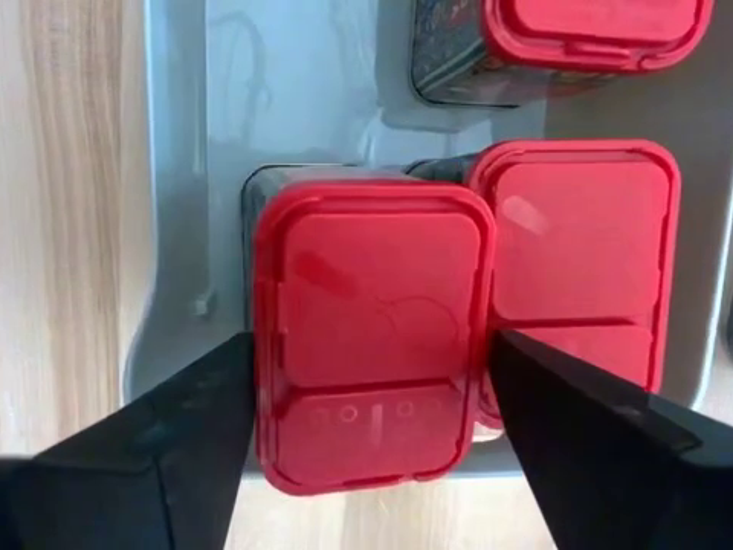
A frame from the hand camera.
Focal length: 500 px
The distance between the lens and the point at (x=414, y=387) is 10.5 centimeters.
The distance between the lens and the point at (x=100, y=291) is 18.4 centimeters.
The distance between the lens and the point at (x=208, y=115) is 17.7 centimeters.
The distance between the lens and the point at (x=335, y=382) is 10.0 centimeters.
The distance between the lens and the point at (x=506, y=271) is 11.1 centimeters.
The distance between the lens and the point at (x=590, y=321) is 11.6 centimeters.
